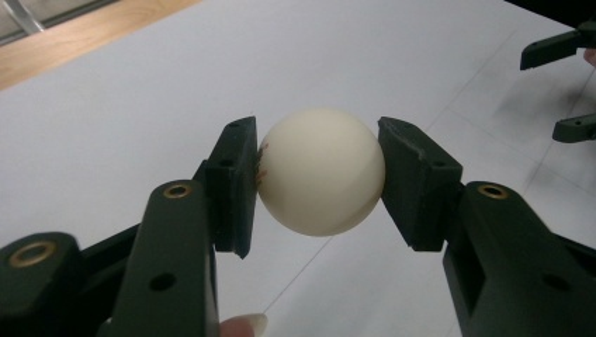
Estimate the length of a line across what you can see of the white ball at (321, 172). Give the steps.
Actual size: about 4.2 cm
Opposite edges: (259, 172), (384, 172)
Size in pixels = 384 - 259 = 125 px
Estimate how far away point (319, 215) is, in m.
0.096
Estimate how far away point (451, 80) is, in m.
0.320
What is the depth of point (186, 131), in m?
0.260
